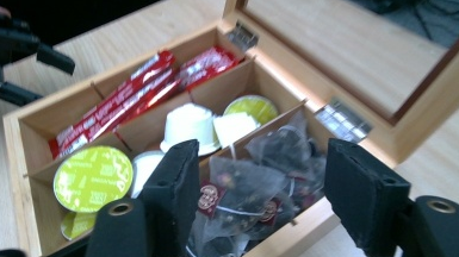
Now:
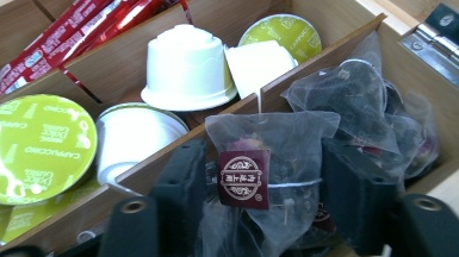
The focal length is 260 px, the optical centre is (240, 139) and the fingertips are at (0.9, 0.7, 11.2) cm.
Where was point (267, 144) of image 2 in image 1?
[233, 180]
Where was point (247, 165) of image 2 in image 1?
[212, 191]
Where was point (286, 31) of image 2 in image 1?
[254, 106]
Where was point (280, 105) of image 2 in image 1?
[245, 153]
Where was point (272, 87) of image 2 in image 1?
[240, 142]
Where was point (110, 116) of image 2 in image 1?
[140, 159]
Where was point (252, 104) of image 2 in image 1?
[228, 152]
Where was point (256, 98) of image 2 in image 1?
[230, 148]
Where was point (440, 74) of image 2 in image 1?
[336, 134]
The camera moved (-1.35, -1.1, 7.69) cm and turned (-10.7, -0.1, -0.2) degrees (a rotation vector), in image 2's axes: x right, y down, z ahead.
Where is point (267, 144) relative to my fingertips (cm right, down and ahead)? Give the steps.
Same point in image 1: (233, 180)
Lens distortion: small
Without the rotation = (233, 180) rotated by (10.7, 0.1, 0.2) degrees = (233, 131)
Parallax in x = 233 − 267 = -34 px
Pixels from centre = 233 − 240 = -7 px
Depth = (focal length × move right − pixels from centre × move ahead) ÷ parallax = (260 × (-1.35) − (-7) × 7.69) ÷ (-34) = (-351 − (-53.83)) ÷ (-34) = -297.17 ÷ (-34) = 8.7 cm
Right of the camera = (x − centre x) × depth ÷ focal length = (267 − 240) × 8.7 ÷ 260 = 0.9 cm
Down from the camera = (y − centre y) × depth ÷ focal length = (144 − 139) × 8.7 ÷ 260 = 0.2 cm
From the fingertips = (right, down, depth) − fingertips = (0.9, 0.2, 8.7) − (0.9, 0.7, 11.2) = (0.0, -0.5, -2.5) cm
Between the fingers? maybe
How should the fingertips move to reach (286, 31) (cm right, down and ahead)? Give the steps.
Same point in image 1: (254, 106)
Lens distortion: small
Without the rotation = (254, 106) rotated by (10.7, 0.1, 0.2) degrees = (255, 55)
Parallax in x = 255 − 286 = -31 px
Pixels from centre = 255 − 240 = 15 px
Depth = (focal length × move right − pixels from centre × move ahead) ÷ parallax = (260 × (-1.35) − 15 × 7.69) ÷ (-31) = (-351 − 115.35) ÷ (-31) = -466.35 ÷ (-31) = 15.0 cm
Right of the camera = (x − centre x) × depth ÷ focal length = (286 − 240) × 15.0 ÷ 260 = 2.7 cm
Down from the camera = (y − centre y) × depth ÷ focal length = (31 − 139) × 15.0 ÷ 260 = -6.2 cm
From the fingertips = (right, down, depth) − fingertips = (2.7, -6.2, 15.0) − (0.9, 0.7, 11.2) = (1.8, -6.9, 3.8) cm
Between the fingers? no
